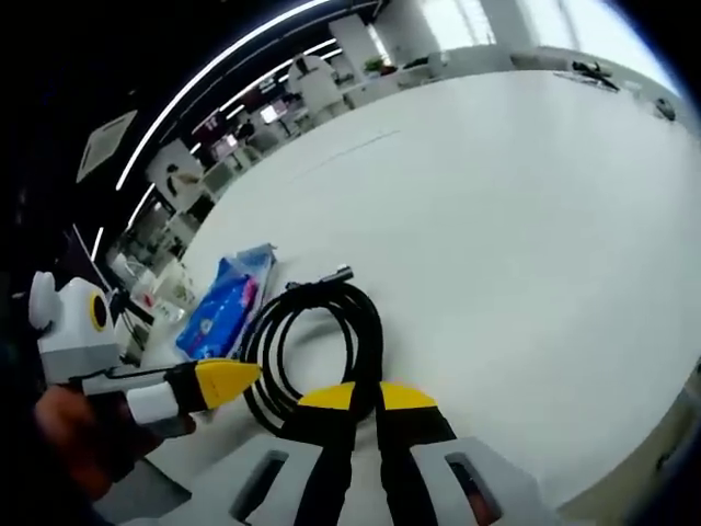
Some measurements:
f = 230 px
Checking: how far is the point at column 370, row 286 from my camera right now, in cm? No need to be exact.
19 cm, roughly.
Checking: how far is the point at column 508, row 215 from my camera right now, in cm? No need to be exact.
17 cm, roughly.
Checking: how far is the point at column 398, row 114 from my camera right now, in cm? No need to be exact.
50 cm, roughly.
